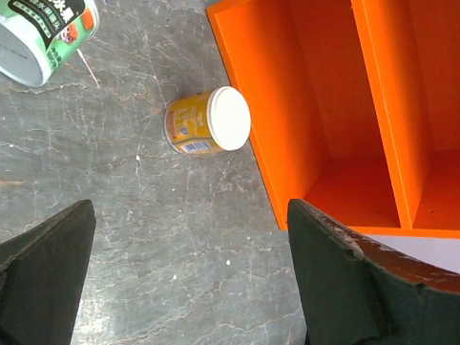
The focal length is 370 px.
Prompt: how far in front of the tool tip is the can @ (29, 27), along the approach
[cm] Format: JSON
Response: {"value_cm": 14.3}

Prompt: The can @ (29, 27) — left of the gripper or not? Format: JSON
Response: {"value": true}

